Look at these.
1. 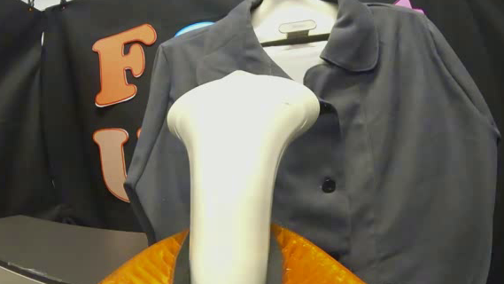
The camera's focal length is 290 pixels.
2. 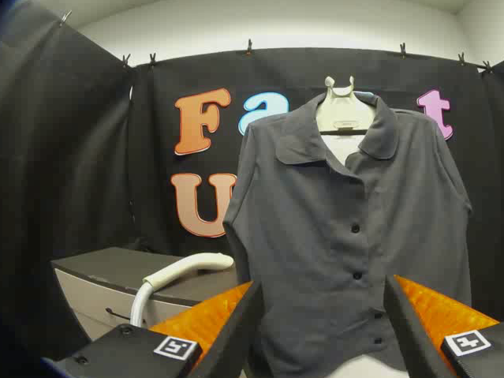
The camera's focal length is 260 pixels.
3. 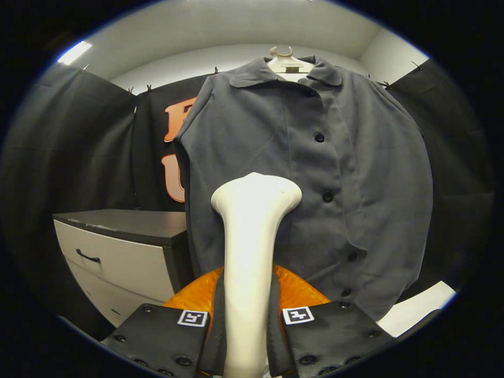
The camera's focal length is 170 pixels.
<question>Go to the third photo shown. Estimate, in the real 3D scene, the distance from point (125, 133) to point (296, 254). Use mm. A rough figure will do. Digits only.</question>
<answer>1245</answer>
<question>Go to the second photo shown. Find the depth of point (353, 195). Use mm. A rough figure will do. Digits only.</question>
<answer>408</answer>
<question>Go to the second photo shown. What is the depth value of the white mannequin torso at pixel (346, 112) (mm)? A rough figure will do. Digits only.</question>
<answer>456</answer>
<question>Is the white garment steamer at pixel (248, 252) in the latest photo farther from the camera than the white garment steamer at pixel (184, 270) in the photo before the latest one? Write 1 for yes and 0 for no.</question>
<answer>0</answer>
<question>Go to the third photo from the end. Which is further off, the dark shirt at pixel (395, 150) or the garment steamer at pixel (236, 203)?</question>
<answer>dark shirt</answer>
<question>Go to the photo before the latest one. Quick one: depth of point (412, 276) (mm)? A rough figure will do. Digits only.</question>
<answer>367</answer>
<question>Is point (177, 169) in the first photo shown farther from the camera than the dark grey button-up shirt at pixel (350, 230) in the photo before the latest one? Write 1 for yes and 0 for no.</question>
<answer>0</answer>
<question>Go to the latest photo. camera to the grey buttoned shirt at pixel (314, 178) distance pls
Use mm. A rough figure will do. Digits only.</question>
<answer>226</answer>
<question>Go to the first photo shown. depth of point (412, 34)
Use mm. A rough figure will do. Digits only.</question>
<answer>321</answer>
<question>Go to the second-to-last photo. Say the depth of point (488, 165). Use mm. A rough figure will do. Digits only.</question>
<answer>834</answer>
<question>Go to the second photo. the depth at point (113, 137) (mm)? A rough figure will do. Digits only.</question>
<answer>1114</answer>
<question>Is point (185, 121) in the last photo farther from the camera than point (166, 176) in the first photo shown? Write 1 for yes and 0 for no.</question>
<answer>0</answer>
